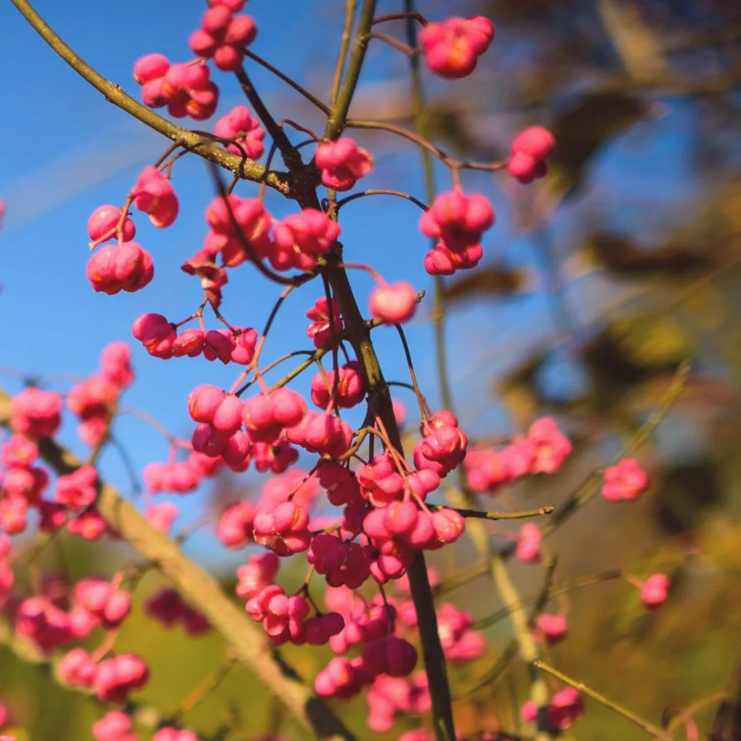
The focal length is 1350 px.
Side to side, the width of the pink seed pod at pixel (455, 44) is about 1.3 centimeters.
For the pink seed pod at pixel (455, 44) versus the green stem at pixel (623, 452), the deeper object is the green stem.
